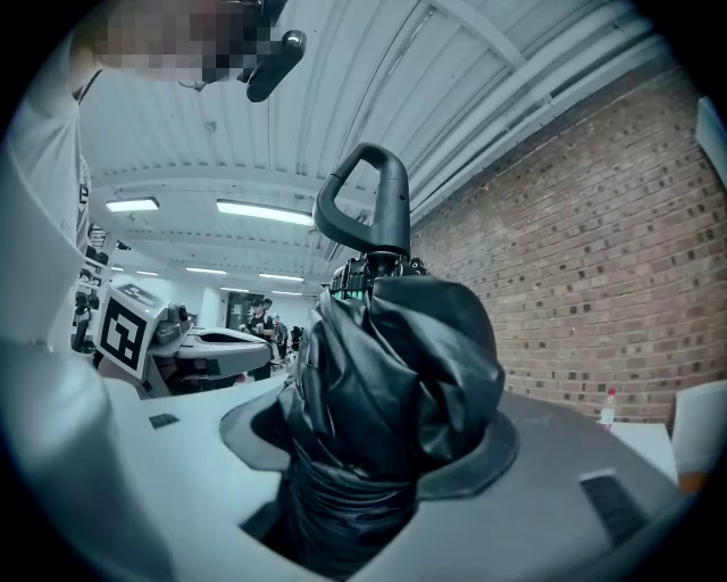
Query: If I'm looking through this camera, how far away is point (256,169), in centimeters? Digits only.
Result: 153
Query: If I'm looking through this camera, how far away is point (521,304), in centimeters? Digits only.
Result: 86
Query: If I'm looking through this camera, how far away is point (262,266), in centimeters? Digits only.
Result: 397
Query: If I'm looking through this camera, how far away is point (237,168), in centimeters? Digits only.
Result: 144
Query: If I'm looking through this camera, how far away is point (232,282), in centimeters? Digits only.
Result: 405
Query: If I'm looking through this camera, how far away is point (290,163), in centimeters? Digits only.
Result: 155
